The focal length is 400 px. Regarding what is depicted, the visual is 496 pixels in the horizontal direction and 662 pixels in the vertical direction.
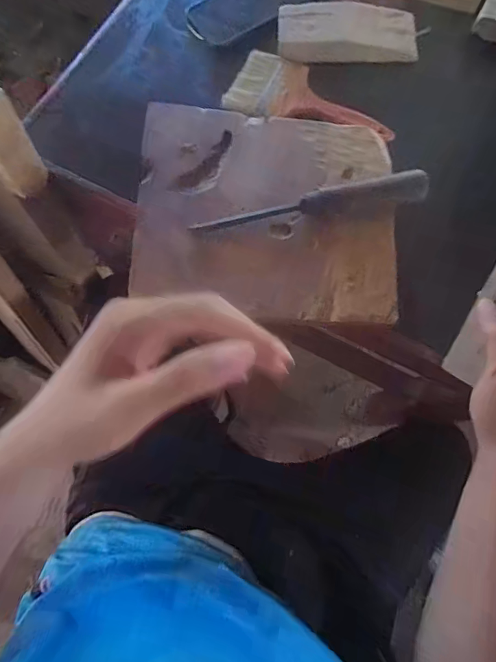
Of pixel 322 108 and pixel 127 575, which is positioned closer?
pixel 127 575

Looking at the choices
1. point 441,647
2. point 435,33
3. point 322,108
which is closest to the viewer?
point 441,647

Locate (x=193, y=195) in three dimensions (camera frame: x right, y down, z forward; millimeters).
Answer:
(-55, -137, 395)

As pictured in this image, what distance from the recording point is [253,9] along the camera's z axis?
1.559 ft

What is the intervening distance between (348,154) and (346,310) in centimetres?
16.9

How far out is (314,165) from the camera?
1.325 ft

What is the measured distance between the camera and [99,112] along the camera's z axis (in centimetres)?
45.3

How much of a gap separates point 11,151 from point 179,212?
167 millimetres

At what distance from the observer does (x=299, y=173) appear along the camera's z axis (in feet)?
1.321

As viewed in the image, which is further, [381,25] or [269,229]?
[381,25]

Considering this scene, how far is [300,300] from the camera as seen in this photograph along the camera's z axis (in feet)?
1.236

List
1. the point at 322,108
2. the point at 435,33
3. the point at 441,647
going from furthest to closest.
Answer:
the point at 435,33 → the point at 322,108 → the point at 441,647

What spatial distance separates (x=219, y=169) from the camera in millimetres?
403

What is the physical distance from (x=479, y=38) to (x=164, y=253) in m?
0.462

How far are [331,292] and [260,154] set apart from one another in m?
0.164

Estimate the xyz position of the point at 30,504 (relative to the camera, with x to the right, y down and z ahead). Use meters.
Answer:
(-0.137, 0.109, 0.263)

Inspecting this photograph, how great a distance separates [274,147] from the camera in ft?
1.338

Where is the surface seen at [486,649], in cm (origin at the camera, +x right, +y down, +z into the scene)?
(18.5, 24.5, 31.9)

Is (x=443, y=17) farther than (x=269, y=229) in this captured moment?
Yes

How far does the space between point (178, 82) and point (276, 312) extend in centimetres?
31.0

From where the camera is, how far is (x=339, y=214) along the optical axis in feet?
1.264

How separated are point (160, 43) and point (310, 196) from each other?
11.35 inches

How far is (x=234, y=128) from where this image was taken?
41.3 cm
